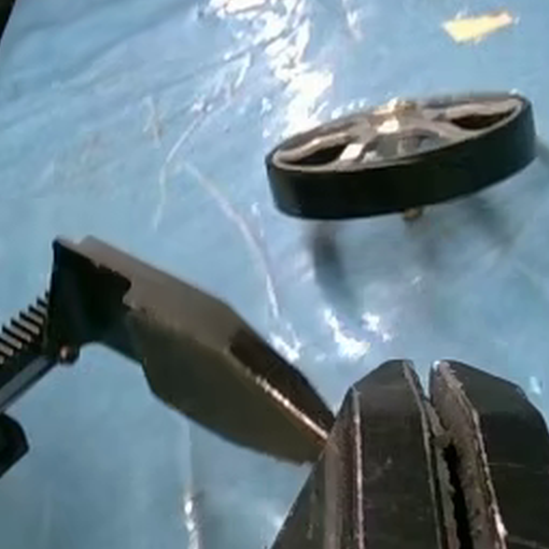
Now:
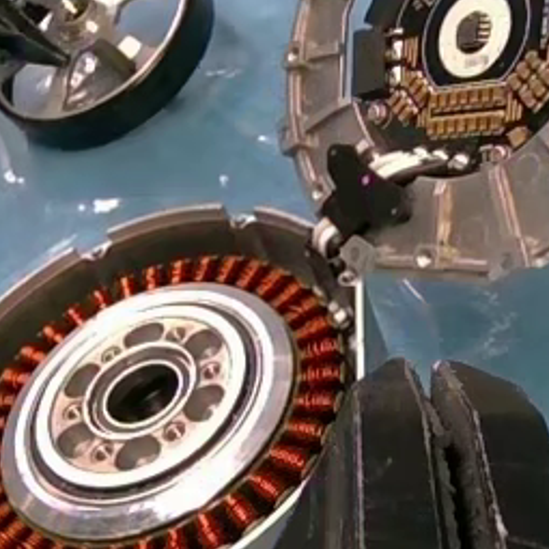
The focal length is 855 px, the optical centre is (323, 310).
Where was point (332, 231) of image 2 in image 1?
out of view
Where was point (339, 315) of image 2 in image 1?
out of view
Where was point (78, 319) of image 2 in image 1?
out of view
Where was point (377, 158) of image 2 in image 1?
out of view
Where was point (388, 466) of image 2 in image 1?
on the gripper
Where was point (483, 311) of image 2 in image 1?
out of view
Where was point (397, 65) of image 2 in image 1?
out of view
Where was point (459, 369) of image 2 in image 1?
on the gripper
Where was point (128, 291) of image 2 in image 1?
out of view
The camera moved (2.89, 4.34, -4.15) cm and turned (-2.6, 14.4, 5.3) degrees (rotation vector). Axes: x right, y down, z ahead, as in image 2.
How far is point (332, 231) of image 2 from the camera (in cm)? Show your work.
In image 1: out of view, so can't triangulate
Estimated depth ≈ 16.8 cm
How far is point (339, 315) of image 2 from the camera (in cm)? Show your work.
In image 1: out of view, so can't triangulate
Estimated depth ≈ 16.6 cm
